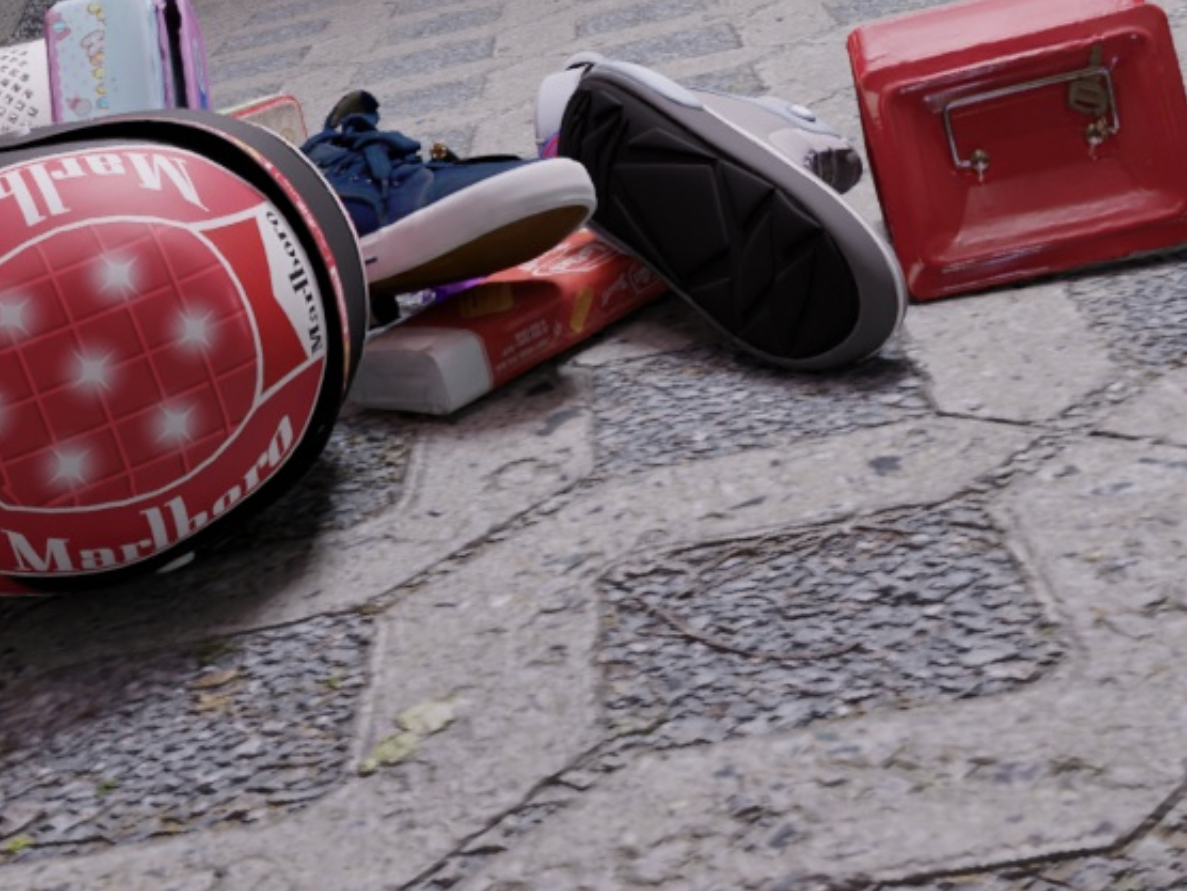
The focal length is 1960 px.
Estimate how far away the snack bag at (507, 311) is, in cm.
103.8
